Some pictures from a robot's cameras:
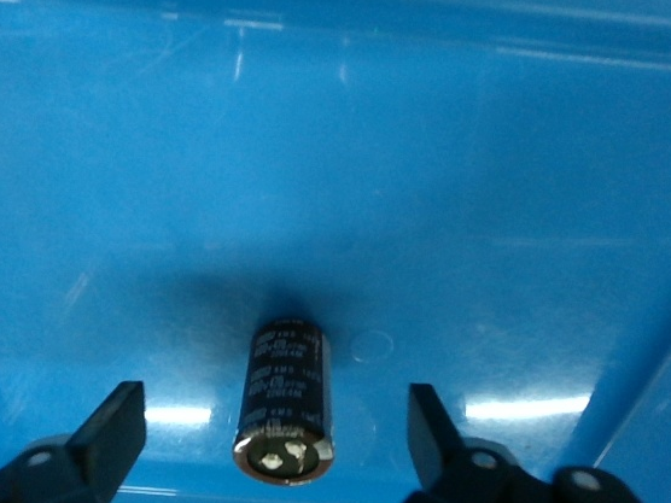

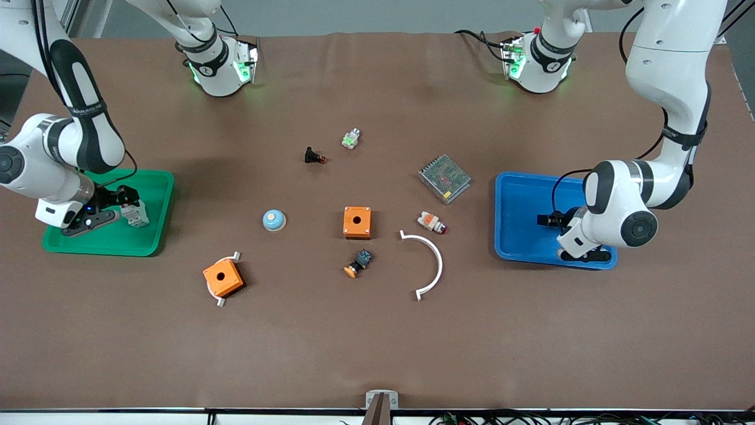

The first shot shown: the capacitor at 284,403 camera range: 0.138 m
